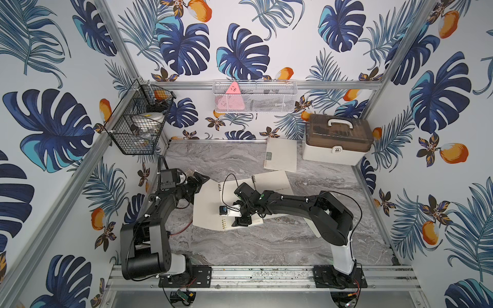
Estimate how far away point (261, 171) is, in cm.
109.5
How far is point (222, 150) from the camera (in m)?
1.190
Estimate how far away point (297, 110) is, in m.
1.095
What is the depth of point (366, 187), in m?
1.079
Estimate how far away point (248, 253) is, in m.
0.823
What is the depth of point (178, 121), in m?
1.164
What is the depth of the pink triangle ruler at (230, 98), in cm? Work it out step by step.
Edge pixels: (230, 85), (230, 110)
True size: about 11.4 cm
Size in the image = 110 - 85 = 25 px
Focal length: about 190 px
Distance = focal length * true size / size in the image = 190 * 11.4 / 25 = 86.6 cm
